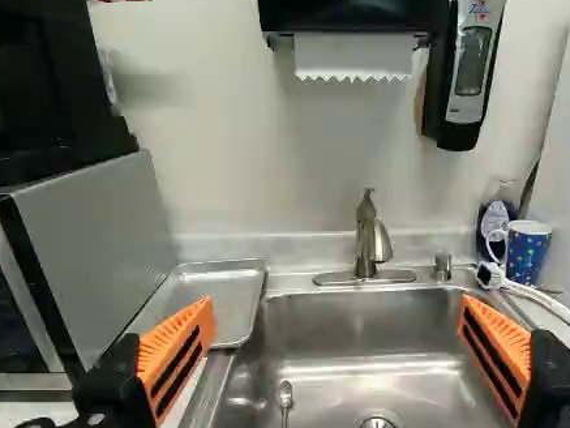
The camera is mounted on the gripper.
**Which lies at a shorter distance from the camera: the coffee maker at (3, 52) or the steel sink at (335, 403)?**
the coffee maker

**The metal tray at (225, 289) is further than the spoon at (285, 419) by how much? Report lengths in millimeters.**
125 mm

**If you stretched a string from the blue patterned mug at (528, 252) straight to the coffee maker at (3, 52), how long would it be? Report lengths in millimeters.**
978 mm

**I'm trying to tell which is farther from the camera, the microwave at (16, 281) or the blue patterned mug at (528, 252).**
the blue patterned mug

**Estimate depth: the white hose at (562, 312). Report lengths in millimeters.**
532 mm

